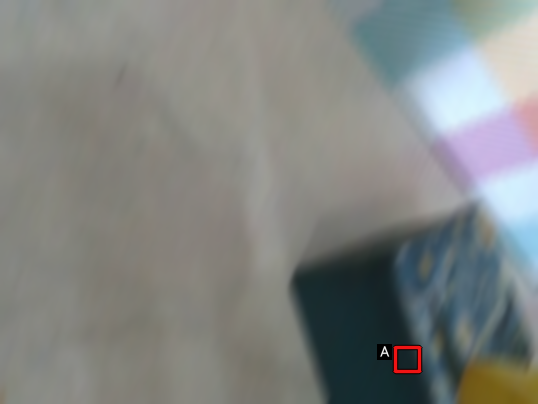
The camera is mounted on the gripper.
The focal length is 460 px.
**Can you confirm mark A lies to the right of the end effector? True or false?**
True.

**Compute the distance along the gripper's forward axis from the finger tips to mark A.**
Close to 12.4 centimetres.

